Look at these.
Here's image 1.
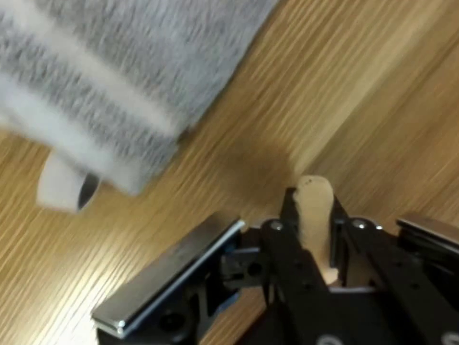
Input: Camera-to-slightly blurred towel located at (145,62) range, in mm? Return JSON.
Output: {"result_mm": 154}
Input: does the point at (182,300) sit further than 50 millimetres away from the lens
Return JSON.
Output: {"result": true}
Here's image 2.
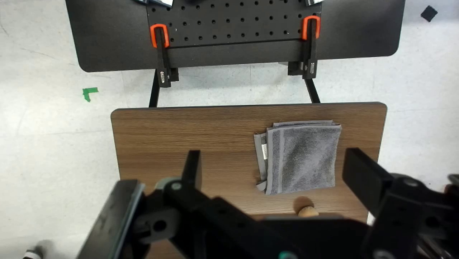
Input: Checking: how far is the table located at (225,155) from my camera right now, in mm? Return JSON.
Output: {"result_mm": 631}
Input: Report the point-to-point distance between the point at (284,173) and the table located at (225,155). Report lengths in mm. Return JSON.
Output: {"result_mm": 145}
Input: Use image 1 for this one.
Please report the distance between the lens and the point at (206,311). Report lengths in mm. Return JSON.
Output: {"result_mm": 92}
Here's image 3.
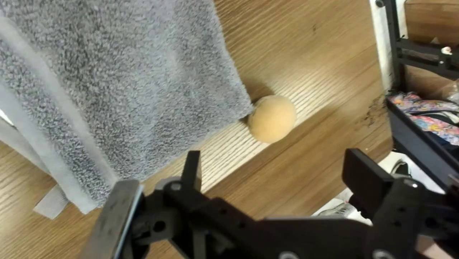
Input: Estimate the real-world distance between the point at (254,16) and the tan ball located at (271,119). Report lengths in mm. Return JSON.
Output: {"result_mm": 93}
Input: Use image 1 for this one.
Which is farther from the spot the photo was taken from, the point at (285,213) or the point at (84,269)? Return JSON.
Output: {"result": "point at (84,269)"}
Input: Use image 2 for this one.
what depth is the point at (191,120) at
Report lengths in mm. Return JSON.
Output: {"result_mm": 600}
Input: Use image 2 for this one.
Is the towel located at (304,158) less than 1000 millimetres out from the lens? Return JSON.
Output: {"result": true}
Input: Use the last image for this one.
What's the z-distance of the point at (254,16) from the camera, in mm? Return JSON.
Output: {"result_mm": 228}
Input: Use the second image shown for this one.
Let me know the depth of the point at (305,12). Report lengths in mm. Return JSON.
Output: {"result_mm": 470}
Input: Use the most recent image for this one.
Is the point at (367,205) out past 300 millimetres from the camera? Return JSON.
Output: {"result": false}
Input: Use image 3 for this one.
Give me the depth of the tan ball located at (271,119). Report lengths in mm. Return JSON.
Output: {"result_mm": 253}
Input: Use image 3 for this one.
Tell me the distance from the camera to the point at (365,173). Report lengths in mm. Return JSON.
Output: {"result_mm": 141}
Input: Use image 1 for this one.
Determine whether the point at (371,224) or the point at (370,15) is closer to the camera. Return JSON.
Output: {"result": "point at (371,224)"}
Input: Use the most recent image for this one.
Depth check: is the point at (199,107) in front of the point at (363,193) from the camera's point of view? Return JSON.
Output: {"result": false}
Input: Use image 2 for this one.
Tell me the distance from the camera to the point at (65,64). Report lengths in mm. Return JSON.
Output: {"result_mm": 1275}
